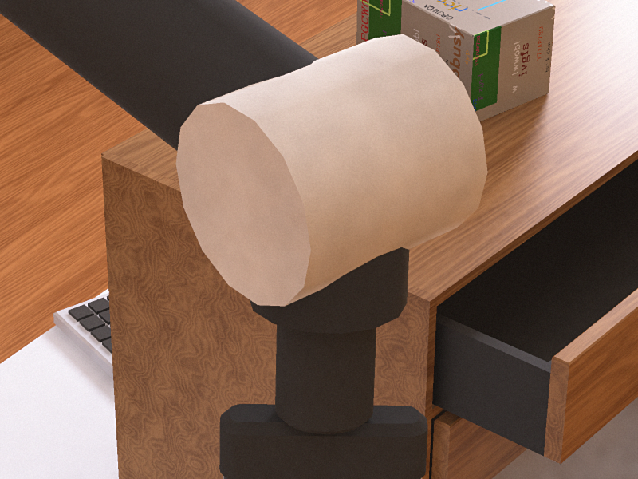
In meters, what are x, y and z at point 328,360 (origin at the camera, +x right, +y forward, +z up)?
(0.005, 1.039, -0.059)

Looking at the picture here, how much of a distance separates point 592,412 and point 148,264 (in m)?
0.32

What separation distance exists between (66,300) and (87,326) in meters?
1.16

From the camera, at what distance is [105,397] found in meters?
1.74

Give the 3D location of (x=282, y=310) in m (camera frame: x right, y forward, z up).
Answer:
(-0.018, 1.021, -0.034)

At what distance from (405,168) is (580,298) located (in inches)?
17.11

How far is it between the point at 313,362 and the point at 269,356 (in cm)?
32.4

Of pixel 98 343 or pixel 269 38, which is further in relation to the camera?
pixel 98 343

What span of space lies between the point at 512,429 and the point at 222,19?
35.4cm

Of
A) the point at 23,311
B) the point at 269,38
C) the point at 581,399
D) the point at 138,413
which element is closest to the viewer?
the point at 269,38

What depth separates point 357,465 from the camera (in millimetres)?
1074

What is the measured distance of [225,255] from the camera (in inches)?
40.28

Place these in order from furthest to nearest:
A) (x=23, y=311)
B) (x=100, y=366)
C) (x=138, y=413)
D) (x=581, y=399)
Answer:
(x=23, y=311)
(x=100, y=366)
(x=138, y=413)
(x=581, y=399)

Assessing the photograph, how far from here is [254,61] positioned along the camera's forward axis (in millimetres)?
1022

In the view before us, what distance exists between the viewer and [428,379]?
1279mm

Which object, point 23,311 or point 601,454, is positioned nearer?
point 601,454

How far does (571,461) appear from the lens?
1519 millimetres

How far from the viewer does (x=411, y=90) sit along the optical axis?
39.47 inches

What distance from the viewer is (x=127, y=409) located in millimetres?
1488

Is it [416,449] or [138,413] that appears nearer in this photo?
[416,449]

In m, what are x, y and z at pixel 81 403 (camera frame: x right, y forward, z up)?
(-0.194, 1.729, -0.134)

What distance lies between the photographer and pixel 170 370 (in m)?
1.44

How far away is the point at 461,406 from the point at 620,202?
280mm
